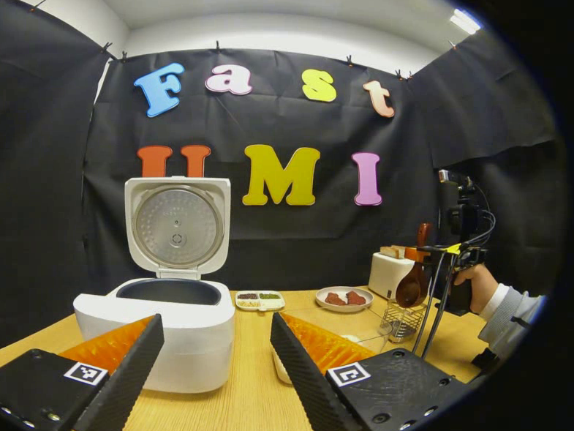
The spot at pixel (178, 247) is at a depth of 43 centimetres.
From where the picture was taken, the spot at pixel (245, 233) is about 91 centimetres away.
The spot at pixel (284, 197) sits 95 centimetres from the camera.
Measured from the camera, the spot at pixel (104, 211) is 71 centimetres away.
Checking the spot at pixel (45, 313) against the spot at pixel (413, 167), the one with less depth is the spot at pixel (45, 313).
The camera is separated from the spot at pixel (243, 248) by 90 centimetres.
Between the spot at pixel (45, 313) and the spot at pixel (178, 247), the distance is 67 centimetres.
